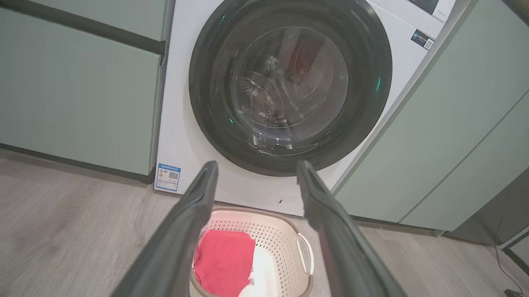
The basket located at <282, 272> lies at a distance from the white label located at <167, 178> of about 46.2 centimeters.
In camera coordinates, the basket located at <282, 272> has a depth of 59.1 centimeters.
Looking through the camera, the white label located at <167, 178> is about 67.4 centimeters away.
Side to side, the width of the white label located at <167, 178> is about 7.1 centimeters.
